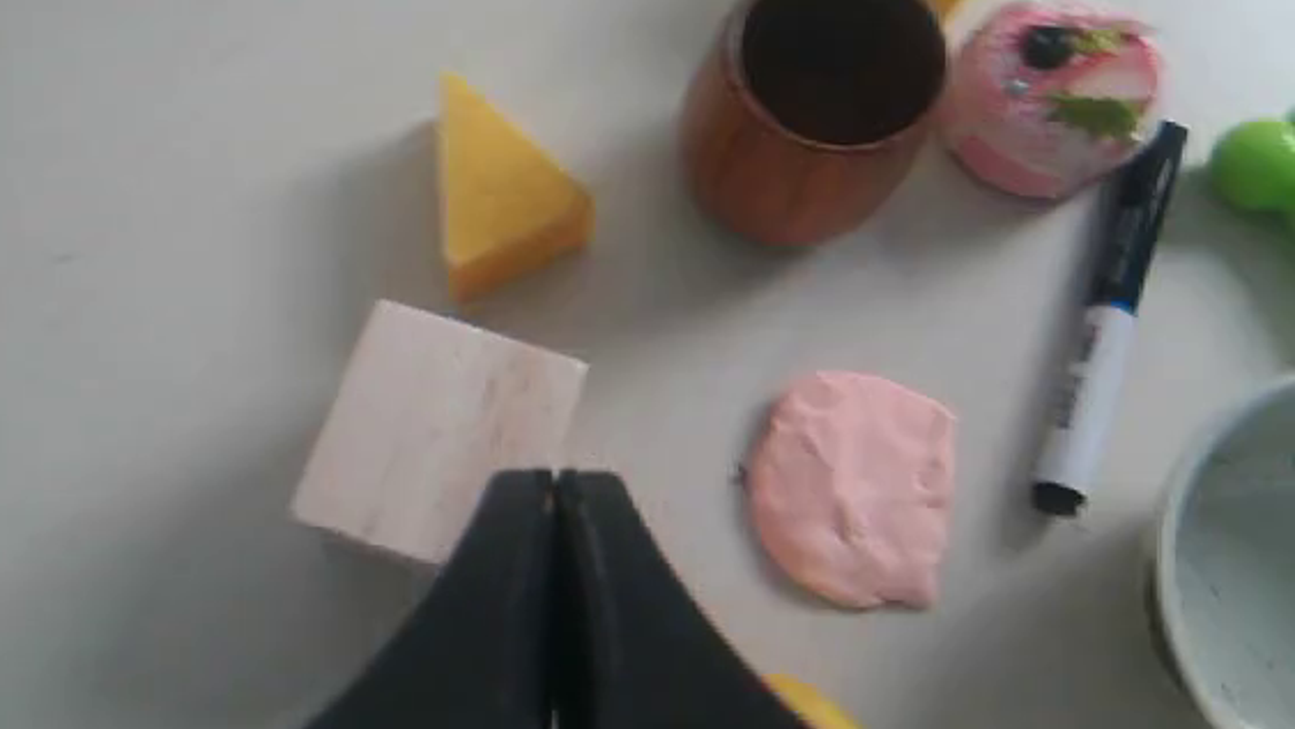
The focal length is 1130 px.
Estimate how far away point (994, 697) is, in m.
0.336
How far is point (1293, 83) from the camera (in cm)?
41.8
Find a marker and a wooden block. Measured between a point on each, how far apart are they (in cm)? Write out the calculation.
Marker: pixel (1082, 410), depth ≈ 35.6 cm
Wooden block: pixel (449, 403), depth ≈ 29.9 cm
Offset in the image plane ≈ 19.3 cm
Depth offset = 35.6 − 29.9 = 5.7 cm
Distance = √(offset in the image plane² + depth offset²) = √(19.3² + 5.7²) = 20.1 cm
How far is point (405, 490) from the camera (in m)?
0.291
